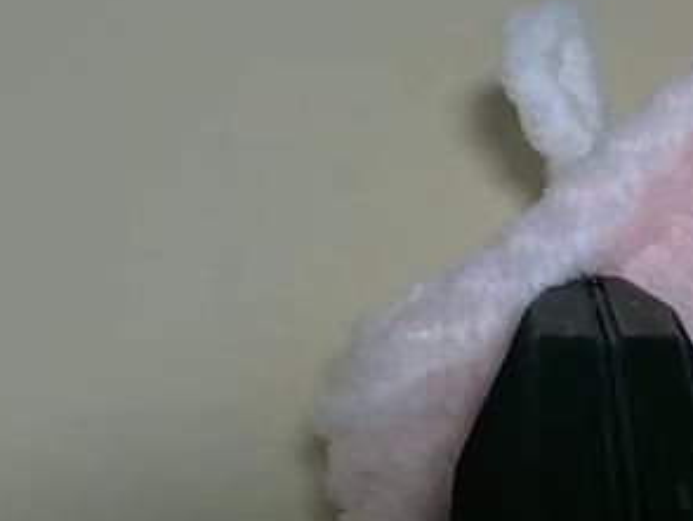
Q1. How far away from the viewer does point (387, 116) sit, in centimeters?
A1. About 16.5 centimeters.

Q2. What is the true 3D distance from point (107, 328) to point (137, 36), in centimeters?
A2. About 6.7 centimeters apart.

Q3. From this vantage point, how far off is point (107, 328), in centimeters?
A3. I'd estimate 14.0 centimeters.

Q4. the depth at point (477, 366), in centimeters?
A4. Roughly 14.0 centimeters.

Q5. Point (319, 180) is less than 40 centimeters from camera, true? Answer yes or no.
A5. yes

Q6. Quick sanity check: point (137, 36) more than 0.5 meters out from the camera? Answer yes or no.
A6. no

